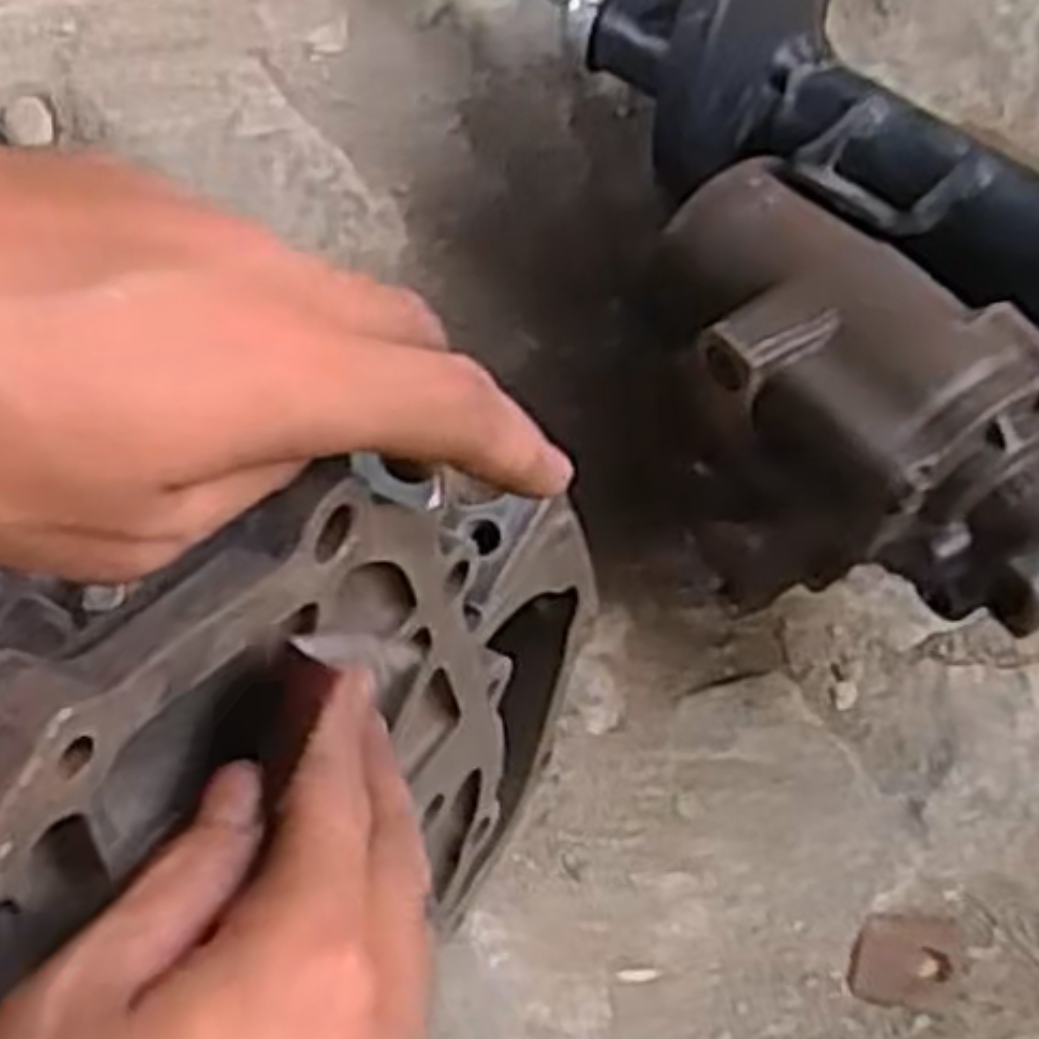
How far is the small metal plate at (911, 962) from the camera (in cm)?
62.6
